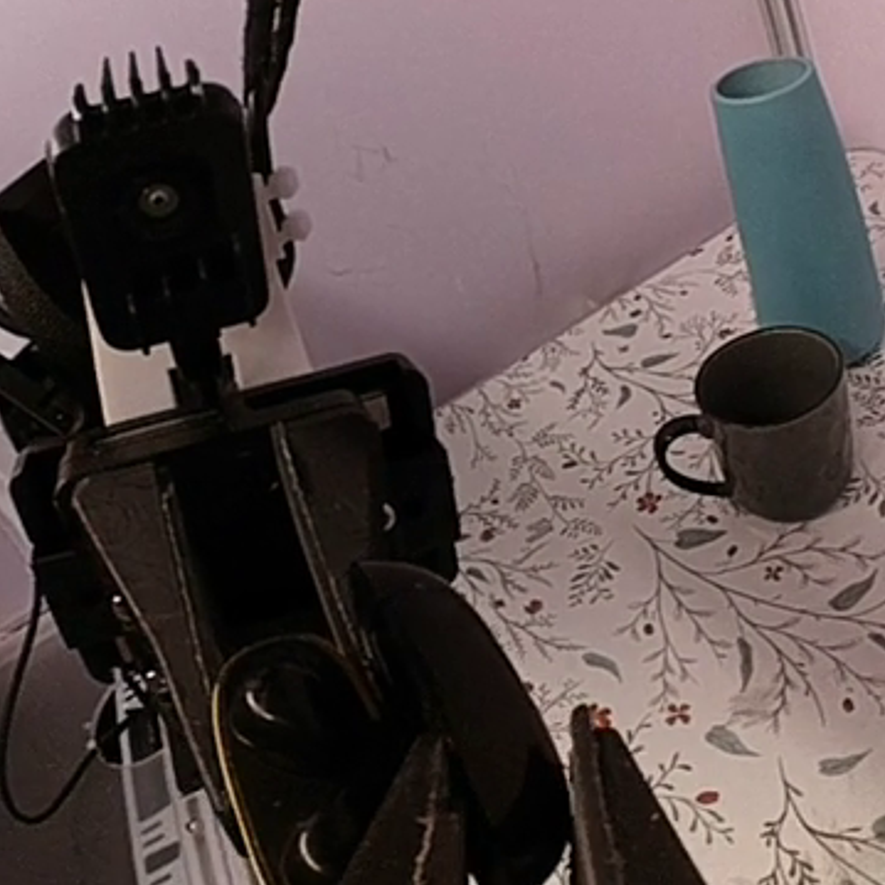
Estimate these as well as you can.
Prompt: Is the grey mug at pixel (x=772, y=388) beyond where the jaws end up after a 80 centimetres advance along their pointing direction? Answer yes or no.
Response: no

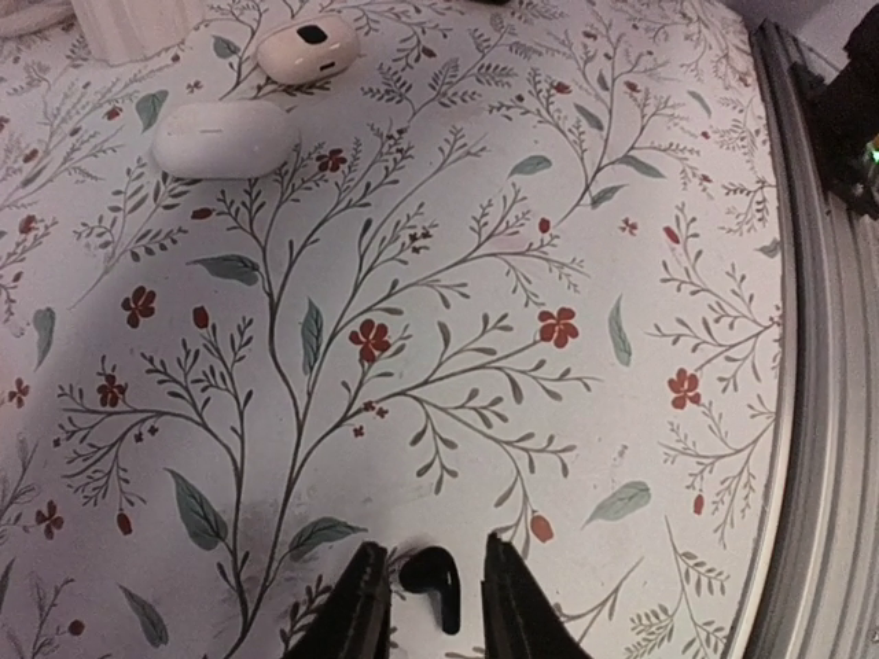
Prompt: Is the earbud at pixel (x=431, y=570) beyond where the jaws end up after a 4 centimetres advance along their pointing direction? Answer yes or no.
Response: no

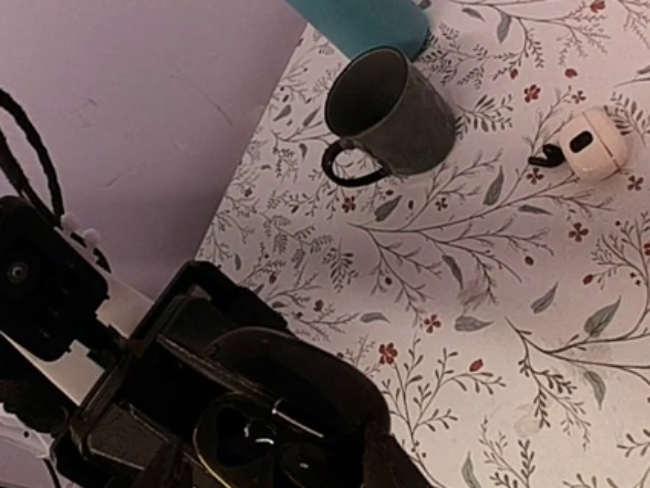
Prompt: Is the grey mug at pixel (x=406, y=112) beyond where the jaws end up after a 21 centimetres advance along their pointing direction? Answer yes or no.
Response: yes

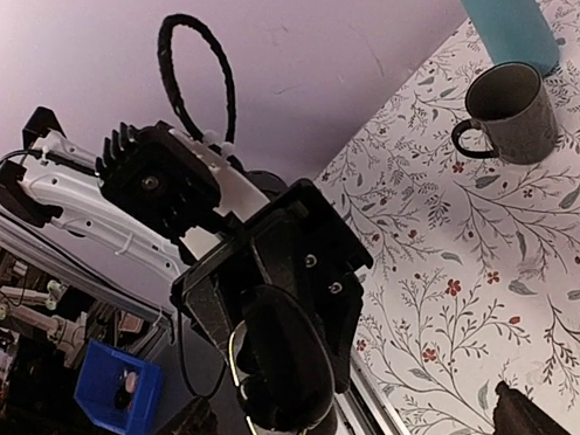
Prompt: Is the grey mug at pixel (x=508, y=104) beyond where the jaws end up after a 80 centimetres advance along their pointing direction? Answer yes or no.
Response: no

